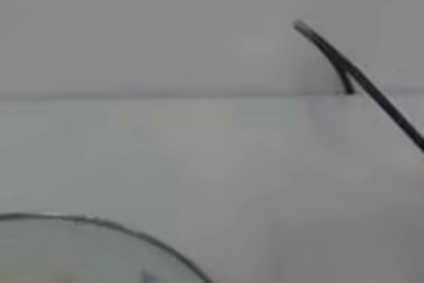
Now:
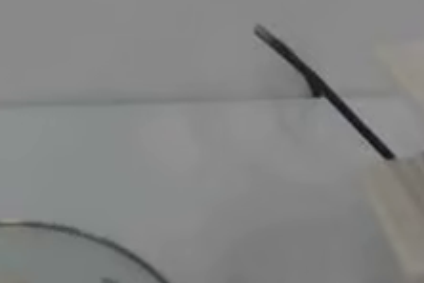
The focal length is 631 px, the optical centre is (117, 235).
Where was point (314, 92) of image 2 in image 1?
[348, 90]
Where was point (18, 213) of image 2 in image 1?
[54, 206]
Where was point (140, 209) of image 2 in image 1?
[177, 204]
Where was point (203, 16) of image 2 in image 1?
[240, 11]
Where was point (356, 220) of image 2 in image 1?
[398, 219]
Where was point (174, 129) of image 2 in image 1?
[209, 124]
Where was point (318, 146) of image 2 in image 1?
[356, 144]
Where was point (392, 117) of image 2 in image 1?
out of view
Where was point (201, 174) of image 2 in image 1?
[238, 171]
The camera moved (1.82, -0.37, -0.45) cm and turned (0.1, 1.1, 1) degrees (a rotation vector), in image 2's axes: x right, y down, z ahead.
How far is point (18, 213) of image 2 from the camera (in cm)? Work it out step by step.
Same point in image 1: (54, 206)
Lens distortion: small
Without the rotation = (54, 206) rotated by (-0.1, -1.1, -1) degrees = (41, 208)
Shift in x = 41 - 18 = 23 px
Pixels from centre = 41 - 117 = -76 px
Depth = (focal length * move right - pixels from centre * move ahead) / shift = (631 * 1.82 - (-76) * (-0.45)) / 23 = (1148.42 - 34.2) / 23 = 1114.22 / 23 = 48.4 cm
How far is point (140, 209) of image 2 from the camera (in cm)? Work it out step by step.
Same point in image 1: (177, 204)
Lens distortion: small
Without the rotation = (177, 204) rotated by (-0.1, -1.1, -1) degrees = (164, 204)
Shift in x = 164 - 140 = 24 px
Pixels from centre = 164 - 117 = 47 px
Depth = (focal length * move right - pixels from centre * move ahead) / shift = (631 * 1.82 - 47 * (-0.45)) / 24 = (1148.42 - (-21.15)) / 24 = 1169.57 / 24 = 48.7 cm
